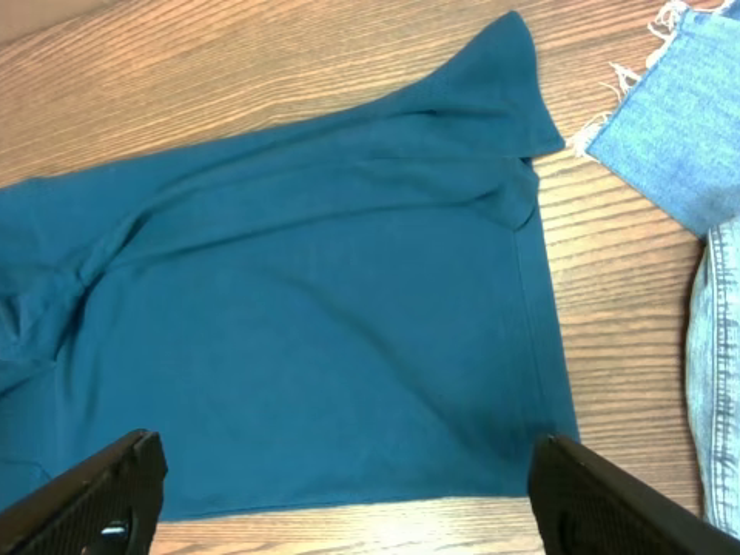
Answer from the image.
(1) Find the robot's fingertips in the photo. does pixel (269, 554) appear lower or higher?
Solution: Pixel (269, 554) is lower in the photo.
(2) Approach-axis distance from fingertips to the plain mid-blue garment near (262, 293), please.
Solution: Around 0.328 m to go.
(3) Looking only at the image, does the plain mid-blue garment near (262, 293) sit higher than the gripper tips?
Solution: Yes.
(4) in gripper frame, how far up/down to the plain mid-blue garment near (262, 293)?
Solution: It's 0.130 m down.
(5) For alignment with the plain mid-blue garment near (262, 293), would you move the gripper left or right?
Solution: From what I can see, left.
